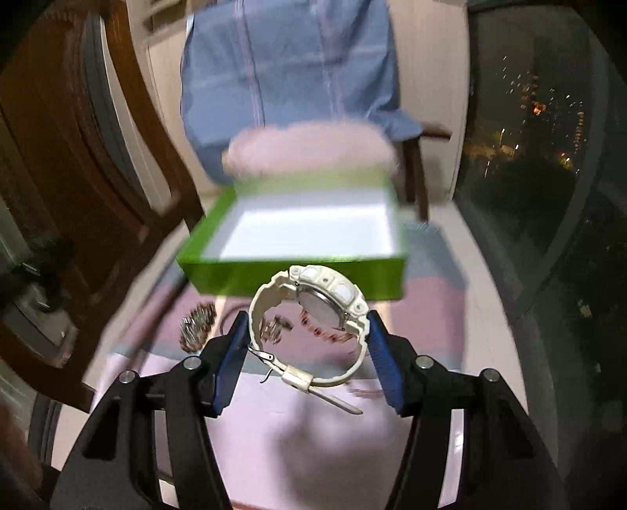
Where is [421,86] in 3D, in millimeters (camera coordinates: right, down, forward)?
(488, -739, 781)

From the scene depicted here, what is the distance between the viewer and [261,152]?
19.53 inches

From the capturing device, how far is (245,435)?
18.0 centimetres

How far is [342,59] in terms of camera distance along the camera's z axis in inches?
29.26

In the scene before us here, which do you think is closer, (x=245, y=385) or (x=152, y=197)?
(x=245, y=385)

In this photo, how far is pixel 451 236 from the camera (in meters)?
0.970

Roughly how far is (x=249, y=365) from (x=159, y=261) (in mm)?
228

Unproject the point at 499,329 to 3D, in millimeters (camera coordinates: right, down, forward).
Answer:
(651, 255, 610)

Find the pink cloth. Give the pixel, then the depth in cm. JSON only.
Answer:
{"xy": [274, 432], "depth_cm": 18.1}

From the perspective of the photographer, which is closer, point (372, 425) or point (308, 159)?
point (372, 425)

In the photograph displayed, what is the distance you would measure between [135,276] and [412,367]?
1.109 ft

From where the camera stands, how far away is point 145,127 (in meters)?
0.283

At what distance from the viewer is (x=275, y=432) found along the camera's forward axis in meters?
0.182

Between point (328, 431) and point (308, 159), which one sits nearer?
point (328, 431)

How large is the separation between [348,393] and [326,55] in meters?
1.088

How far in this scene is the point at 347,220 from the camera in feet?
1.312

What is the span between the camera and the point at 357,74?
77.3cm

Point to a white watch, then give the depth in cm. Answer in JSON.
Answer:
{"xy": [314, 310], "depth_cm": 13.6}

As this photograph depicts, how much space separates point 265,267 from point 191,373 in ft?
0.634
